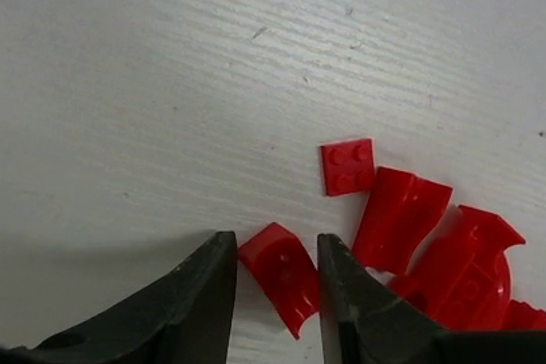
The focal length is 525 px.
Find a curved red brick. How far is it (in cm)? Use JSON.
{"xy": [285, 276], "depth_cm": 15.2}
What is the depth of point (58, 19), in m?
0.128
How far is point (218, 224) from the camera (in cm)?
15.0
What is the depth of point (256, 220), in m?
0.154
